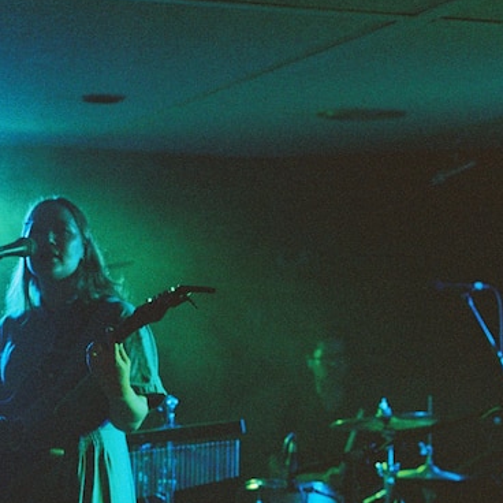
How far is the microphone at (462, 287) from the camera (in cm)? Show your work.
Edges: (436, 289), (495, 287)
Actual size across the view: about 36.1 cm
Size in pixels = sqrt((495 - 436)^2 + (289 - 287)^2) = 59 px
Focal length: about 1220 px
Depth = focal length * actual size / size in pixels = 1220 * 36.1 / 59 = 746.5 cm
